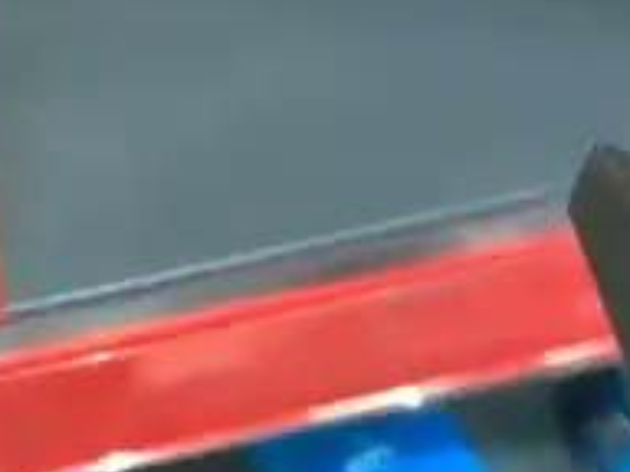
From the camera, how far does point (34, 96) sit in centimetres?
30.4

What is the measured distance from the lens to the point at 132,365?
266 mm

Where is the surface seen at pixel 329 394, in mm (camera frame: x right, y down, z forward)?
(2, 42, 293)

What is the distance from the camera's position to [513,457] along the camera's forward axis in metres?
0.705

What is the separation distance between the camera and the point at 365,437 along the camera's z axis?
56.4 centimetres

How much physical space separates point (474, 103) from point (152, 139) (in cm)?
9.0

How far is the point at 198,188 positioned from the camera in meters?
0.290

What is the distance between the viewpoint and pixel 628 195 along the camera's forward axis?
12.5 centimetres

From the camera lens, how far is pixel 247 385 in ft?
0.926

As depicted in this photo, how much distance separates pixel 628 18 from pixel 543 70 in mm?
34

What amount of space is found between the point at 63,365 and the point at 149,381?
23 millimetres

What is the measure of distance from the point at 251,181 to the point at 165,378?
59 mm

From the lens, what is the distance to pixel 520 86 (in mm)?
321

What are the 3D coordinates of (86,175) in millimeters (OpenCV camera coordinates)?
(-63, -17, 289)

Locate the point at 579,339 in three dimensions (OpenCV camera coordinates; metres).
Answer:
(0.068, 0.028, 0.313)

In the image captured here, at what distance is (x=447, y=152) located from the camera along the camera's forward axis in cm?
30.6
